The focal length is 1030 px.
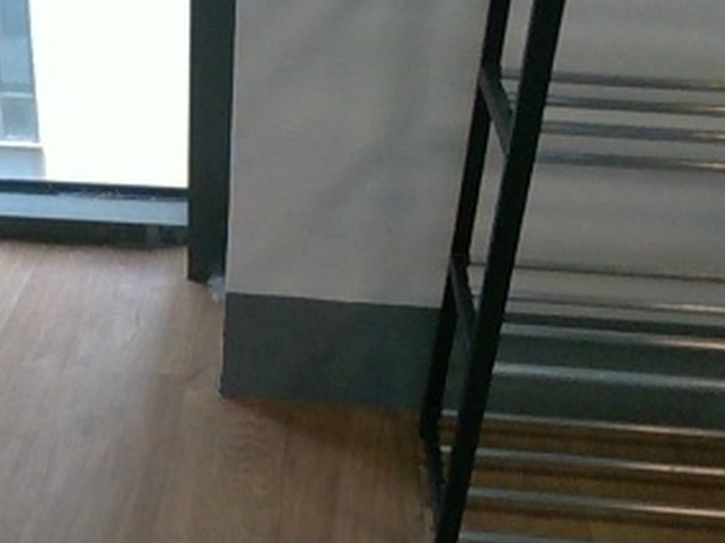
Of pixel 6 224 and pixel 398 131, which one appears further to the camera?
pixel 6 224

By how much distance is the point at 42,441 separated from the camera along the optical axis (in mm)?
84

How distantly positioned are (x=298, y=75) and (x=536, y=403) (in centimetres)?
3.6

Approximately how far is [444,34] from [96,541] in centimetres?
4.6

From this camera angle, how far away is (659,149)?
0.084 metres

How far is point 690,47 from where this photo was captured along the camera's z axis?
8.0cm

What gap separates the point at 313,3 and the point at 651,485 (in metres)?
0.047

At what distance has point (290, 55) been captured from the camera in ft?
0.256

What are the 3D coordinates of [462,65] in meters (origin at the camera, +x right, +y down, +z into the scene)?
(0.007, -0.015, 0.079)

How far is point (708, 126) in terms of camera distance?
0.274 feet

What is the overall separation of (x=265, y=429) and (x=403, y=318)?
0.050 ft

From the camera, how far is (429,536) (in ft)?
0.255

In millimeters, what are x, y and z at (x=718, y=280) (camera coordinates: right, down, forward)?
(29, 1, 89)

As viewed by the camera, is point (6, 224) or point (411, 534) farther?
point (6, 224)

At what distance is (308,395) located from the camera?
9.2 cm

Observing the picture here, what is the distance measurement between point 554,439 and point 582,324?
0.010 metres

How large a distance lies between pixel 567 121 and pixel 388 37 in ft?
0.049

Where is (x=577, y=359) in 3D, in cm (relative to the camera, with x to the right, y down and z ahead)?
(1.8, 0.8, 9.2)

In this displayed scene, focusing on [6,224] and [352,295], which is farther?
[6,224]

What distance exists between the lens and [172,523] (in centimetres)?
7.6

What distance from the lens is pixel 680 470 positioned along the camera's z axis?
8.7cm
